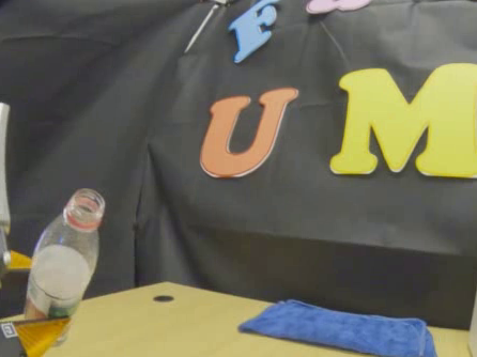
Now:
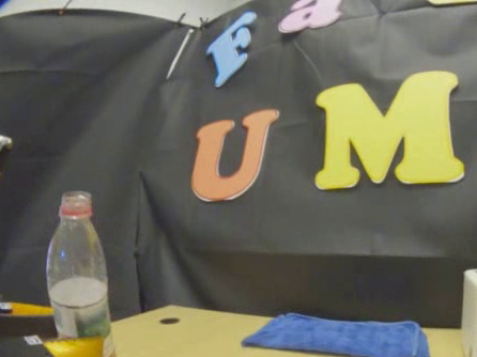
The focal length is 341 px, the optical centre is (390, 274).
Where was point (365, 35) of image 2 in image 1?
[396, 22]
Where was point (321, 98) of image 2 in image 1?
[344, 81]
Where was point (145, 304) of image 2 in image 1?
[140, 278]
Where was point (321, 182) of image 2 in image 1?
[336, 166]
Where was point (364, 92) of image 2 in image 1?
[390, 78]
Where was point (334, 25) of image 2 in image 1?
[364, 9]
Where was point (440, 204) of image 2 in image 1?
[459, 200]
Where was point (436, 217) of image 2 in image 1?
[454, 213]
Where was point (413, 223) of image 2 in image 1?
[429, 217]
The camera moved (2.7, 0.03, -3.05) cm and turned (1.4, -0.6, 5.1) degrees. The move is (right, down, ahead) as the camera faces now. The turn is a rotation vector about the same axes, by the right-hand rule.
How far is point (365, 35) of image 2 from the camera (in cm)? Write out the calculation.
Same point in image 1: (396, 22)
Lens distortion: too large to triangulate
Depth ≈ 71.2 cm
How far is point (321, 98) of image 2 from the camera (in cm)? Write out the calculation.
Same point in image 1: (344, 81)
Lens distortion: too large to triangulate
Depth ≈ 77.2 cm
